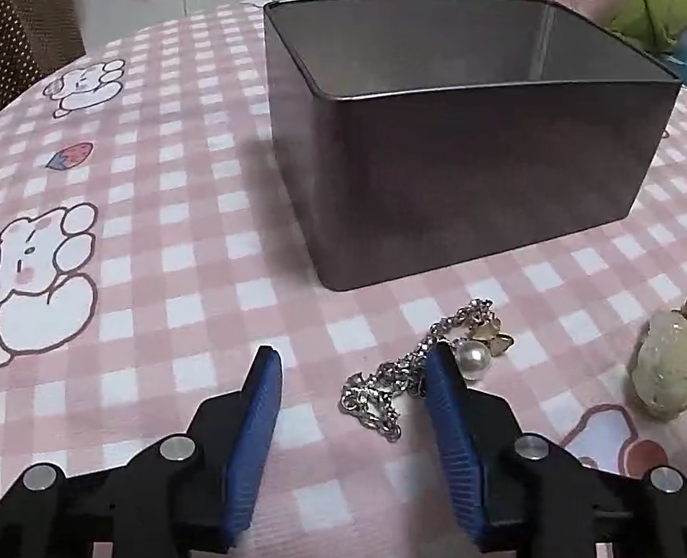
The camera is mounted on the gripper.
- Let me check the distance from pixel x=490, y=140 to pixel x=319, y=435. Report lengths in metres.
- 0.094 m
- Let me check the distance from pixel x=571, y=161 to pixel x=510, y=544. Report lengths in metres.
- 0.122 m
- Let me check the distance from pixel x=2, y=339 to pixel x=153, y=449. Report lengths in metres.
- 0.104 m
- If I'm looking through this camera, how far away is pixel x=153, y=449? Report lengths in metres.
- 0.077 m
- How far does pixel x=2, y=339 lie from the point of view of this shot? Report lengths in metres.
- 0.134 m
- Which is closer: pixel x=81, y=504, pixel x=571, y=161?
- pixel x=81, y=504
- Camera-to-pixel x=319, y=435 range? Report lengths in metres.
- 0.120 m
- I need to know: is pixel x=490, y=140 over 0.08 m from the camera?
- yes
